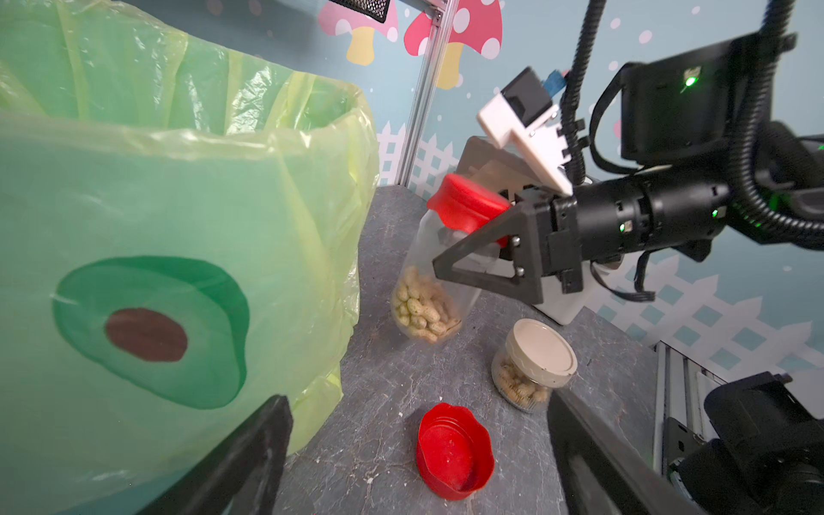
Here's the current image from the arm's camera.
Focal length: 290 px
The beige lid at 539,349 — how far ahead of the fingertips along the approach axis? -> Approx. 19.0 centimetres.
Tool tip moves 9.6 centimetres along its heading. Still short of the red-lidded jar at 433,304 afterwards? Reply YES or NO. -> YES.
Tell me whether the hand should shift up or down, as the wrist camera sees it, to point at the green bag at 190,162. -> Up, in the image.
Left of the end effector or right of it, where's the red-lidded jar at 433,304? -> The answer is right.
how far left-right is the green bag at 190,162 relative to the hand -> My estimate is 5.0 centimetres to the left.
If I wanted my jaws lined up with the beige lid at 539,349, how far would I slide sideways? -> Probably 14.5 centimetres to the right.
